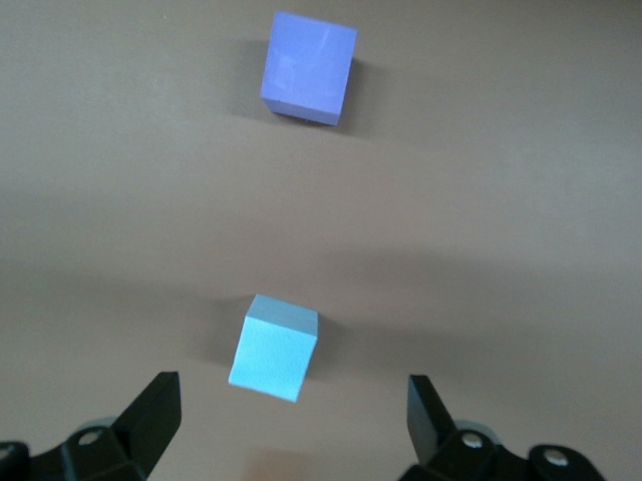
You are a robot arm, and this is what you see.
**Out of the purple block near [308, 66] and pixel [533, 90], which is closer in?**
the purple block near [308, 66]

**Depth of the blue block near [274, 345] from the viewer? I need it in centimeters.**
31.0 cm

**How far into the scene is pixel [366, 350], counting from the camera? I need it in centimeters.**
37.7 cm

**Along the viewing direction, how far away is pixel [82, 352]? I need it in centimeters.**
37.0 cm

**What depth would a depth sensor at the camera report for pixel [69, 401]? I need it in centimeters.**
37.8 cm

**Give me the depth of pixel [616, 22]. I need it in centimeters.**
33.3 cm

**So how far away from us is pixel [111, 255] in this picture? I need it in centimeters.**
35.5 cm

